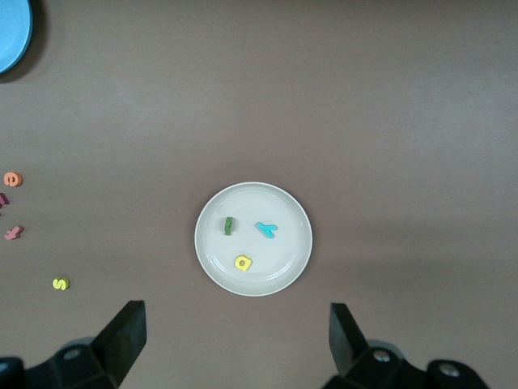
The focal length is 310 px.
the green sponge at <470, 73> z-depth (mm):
not in view
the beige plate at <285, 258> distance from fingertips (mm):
394
